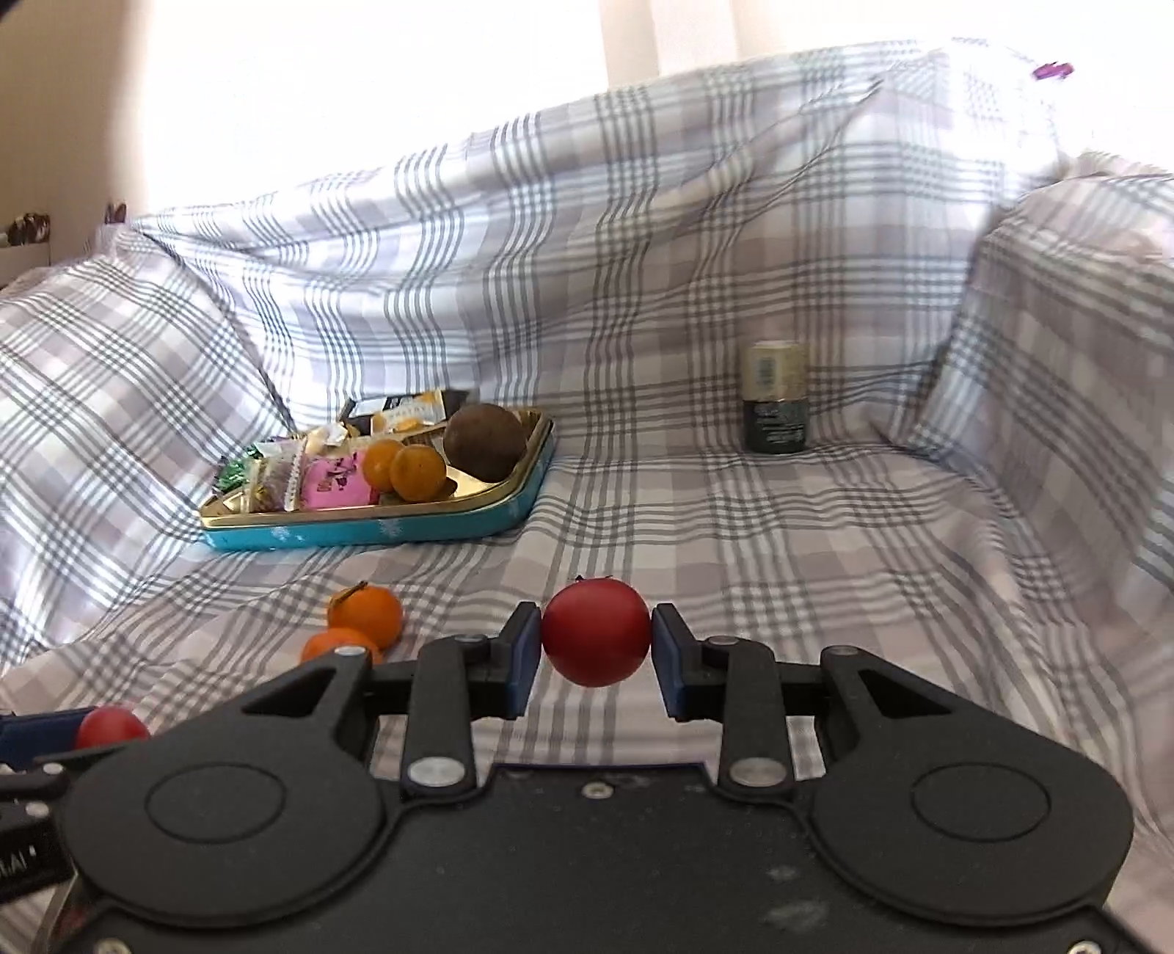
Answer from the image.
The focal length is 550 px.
distance camera the small can at pixel (772, 369)
Reply in plain English.
Answer:
42.0 cm or so.
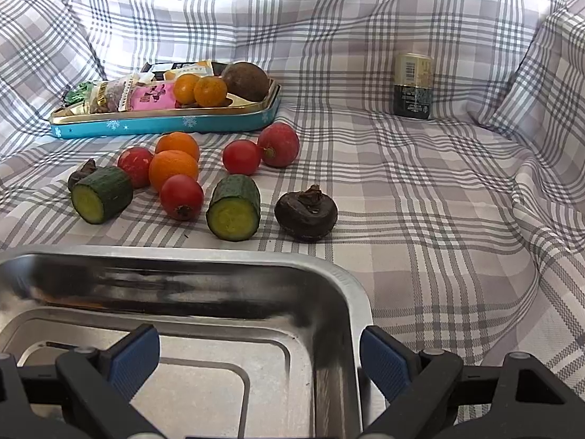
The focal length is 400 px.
distance camera the red fruit at pixel (279, 139)
Reply in plain English.
Answer:
34.3 cm or so.
